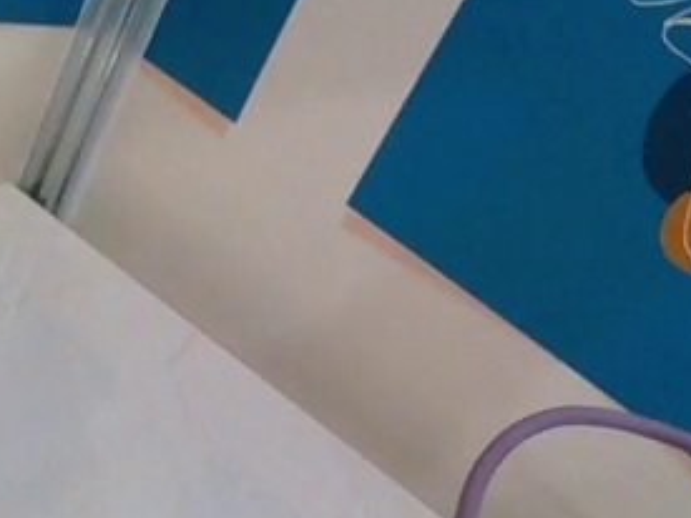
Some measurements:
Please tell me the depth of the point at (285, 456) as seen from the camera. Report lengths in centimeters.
Around 66.8 cm

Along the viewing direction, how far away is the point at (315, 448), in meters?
Around 0.692 m

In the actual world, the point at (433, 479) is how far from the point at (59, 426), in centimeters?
Around 31.4 cm

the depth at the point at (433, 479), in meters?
Around 0.770 m

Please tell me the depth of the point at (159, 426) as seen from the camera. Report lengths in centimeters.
Around 62.7 cm

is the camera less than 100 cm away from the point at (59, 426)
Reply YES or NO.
YES

